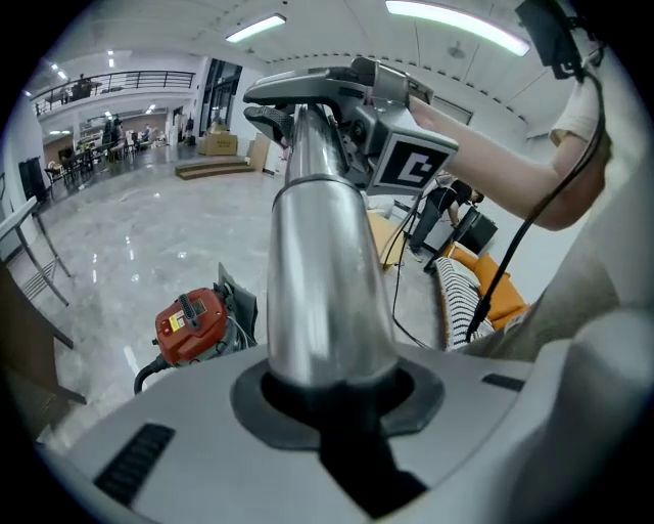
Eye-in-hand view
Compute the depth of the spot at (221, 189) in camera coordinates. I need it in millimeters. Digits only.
2125
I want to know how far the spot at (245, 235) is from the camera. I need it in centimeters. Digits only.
144.7
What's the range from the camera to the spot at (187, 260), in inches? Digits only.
39.3
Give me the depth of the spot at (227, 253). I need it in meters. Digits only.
1.201
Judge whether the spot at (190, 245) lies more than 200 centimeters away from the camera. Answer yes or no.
No
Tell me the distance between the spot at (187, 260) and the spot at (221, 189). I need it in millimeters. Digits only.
1765
